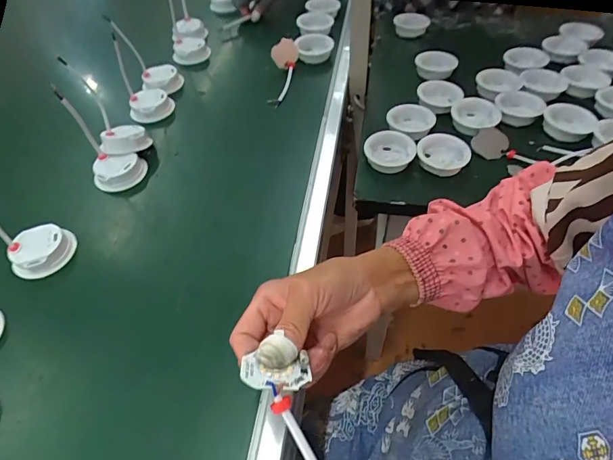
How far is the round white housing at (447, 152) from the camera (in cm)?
54.9
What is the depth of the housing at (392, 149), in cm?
55.7
